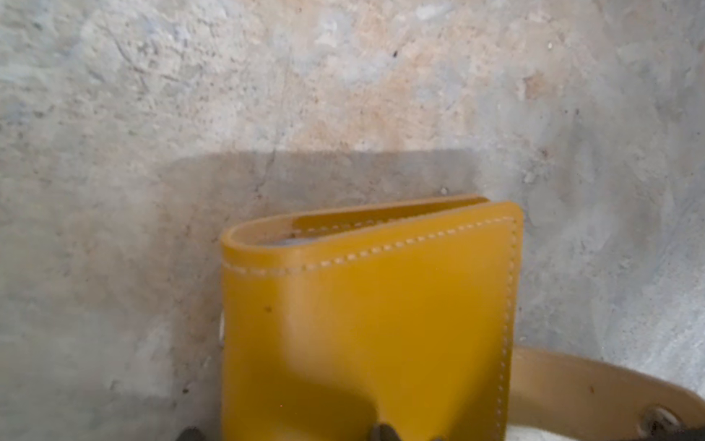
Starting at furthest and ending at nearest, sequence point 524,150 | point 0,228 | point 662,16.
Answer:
point 662,16 → point 524,150 → point 0,228

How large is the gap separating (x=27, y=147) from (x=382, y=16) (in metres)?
0.072

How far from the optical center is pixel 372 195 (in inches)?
4.24

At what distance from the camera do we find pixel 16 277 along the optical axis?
0.229ft

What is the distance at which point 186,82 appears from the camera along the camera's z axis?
8.0 cm

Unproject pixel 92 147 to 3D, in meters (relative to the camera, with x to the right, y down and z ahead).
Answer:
(-0.042, -0.011, 0.073)

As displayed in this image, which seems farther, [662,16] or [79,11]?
[662,16]

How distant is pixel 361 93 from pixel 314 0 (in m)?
0.020

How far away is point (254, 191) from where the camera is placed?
0.091 metres

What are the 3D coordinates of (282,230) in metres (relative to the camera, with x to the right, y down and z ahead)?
(-0.014, 0.002, 0.090)

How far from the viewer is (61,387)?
0.251 feet

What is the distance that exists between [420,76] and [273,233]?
4.9cm

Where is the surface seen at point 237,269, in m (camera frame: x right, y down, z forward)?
(-0.019, 0.007, 0.077)

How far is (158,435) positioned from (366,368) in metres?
0.039

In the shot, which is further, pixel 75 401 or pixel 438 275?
pixel 438 275

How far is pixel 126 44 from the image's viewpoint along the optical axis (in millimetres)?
73

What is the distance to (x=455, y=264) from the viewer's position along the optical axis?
102mm

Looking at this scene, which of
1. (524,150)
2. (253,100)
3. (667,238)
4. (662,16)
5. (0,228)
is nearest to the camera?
(0,228)

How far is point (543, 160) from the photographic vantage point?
5.54 inches

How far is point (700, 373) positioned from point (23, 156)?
249 mm

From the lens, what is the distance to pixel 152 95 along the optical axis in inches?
3.03

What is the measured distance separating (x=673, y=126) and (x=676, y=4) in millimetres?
38
